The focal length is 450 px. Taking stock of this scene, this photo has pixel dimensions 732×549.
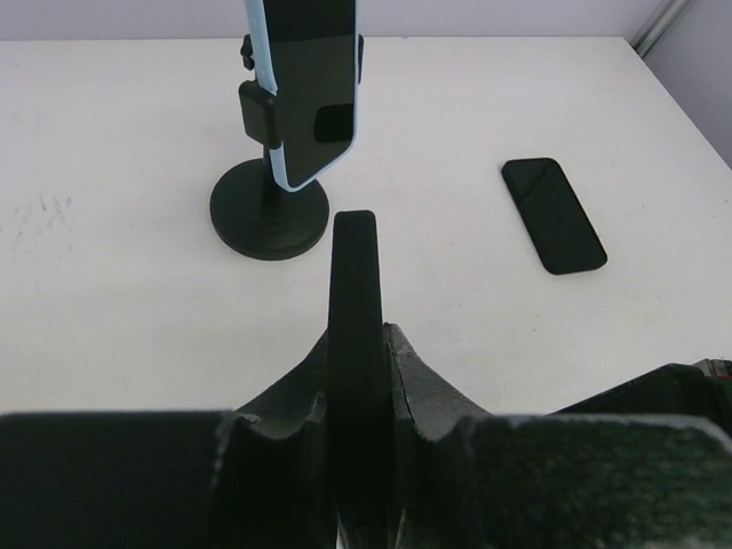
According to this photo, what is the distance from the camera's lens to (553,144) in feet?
1.866

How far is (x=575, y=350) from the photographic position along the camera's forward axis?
431mm

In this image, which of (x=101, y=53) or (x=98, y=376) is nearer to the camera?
(x=98, y=376)

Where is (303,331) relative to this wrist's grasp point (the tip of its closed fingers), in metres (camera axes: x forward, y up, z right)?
(0.238, -0.025, -0.054)

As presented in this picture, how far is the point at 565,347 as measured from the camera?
0.431 metres

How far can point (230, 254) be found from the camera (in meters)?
0.408

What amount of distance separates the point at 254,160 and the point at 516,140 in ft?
1.063

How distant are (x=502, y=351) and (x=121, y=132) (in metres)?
0.432

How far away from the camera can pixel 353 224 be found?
126mm

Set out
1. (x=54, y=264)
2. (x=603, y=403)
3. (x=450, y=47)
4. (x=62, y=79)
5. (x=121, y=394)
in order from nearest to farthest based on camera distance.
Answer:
(x=603, y=403)
(x=121, y=394)
(x=54, y=264)
(x=62, y=79)
(x=450, y=47)

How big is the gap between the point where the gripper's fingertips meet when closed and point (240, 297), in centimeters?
26.4

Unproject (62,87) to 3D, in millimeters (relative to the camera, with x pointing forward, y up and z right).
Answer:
(459, 201, -317)

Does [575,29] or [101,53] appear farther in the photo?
[575,29]

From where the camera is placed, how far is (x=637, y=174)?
1.888 feet

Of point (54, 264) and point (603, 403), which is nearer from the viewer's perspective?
point (603, 403)

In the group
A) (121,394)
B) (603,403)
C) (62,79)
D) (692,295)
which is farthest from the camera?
(692,295)

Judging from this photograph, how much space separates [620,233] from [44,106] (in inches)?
24.94

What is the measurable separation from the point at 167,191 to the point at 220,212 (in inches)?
2.44

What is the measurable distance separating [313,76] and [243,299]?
0.664 ft

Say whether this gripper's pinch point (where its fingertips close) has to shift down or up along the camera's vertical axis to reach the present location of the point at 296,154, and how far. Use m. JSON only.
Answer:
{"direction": "up", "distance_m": 0.098}

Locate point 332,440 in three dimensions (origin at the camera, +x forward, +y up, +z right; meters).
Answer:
(0.088, -0.031, -0.007)

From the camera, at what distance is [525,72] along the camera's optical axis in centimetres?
63.1

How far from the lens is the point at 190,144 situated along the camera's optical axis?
0.457 metres

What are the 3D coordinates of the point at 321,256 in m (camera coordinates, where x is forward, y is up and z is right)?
(0.426, 0.024, -0.044)

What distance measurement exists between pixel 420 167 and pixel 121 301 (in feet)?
1.078

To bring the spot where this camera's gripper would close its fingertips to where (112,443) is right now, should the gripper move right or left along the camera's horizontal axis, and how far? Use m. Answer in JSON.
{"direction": "left", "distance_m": 0.017}

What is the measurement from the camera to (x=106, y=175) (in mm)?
421
